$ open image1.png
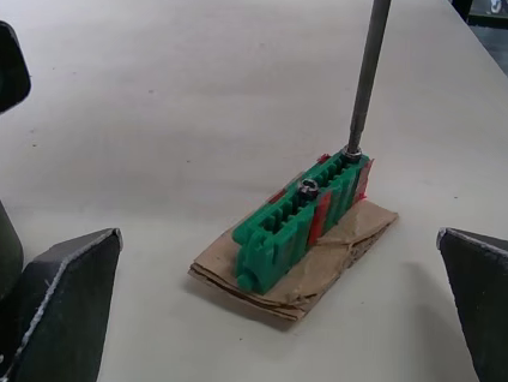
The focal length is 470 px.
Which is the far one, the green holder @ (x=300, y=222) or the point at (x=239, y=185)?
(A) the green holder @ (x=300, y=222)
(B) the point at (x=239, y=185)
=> B
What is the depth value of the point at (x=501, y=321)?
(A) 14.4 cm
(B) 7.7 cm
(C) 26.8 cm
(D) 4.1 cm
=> B
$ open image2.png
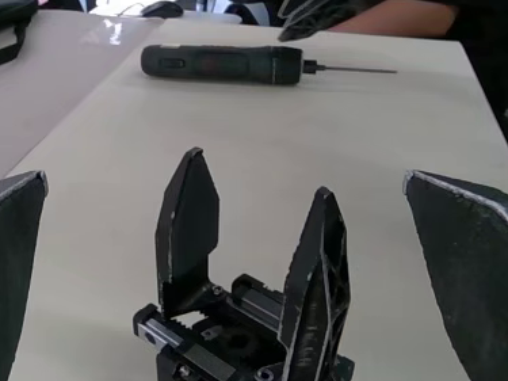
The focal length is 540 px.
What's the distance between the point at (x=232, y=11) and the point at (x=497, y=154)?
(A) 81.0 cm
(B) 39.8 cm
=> A
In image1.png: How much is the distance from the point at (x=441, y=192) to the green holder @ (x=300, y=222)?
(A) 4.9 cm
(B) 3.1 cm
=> A
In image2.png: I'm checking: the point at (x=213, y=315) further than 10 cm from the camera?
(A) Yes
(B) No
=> A
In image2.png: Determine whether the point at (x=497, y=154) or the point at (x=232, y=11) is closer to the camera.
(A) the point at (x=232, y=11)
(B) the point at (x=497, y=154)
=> B
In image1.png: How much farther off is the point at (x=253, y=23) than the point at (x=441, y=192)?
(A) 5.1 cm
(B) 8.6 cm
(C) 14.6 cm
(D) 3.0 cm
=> B
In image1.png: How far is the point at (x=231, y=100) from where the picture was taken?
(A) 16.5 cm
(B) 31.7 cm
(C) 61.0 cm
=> A
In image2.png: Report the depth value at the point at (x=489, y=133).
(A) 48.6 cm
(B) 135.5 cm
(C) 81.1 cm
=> A
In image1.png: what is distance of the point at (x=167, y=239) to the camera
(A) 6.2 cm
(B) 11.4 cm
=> B
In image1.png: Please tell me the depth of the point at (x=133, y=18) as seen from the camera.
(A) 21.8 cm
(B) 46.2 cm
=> A
